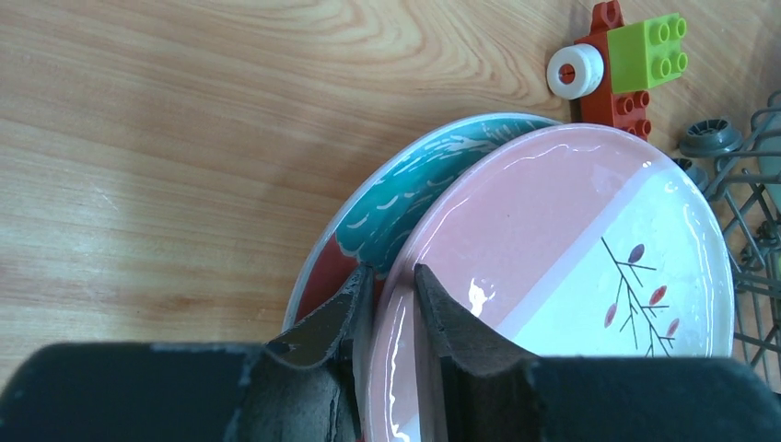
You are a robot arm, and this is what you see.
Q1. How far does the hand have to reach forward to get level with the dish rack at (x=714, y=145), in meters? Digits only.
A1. 0.139

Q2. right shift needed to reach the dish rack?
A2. Yes.

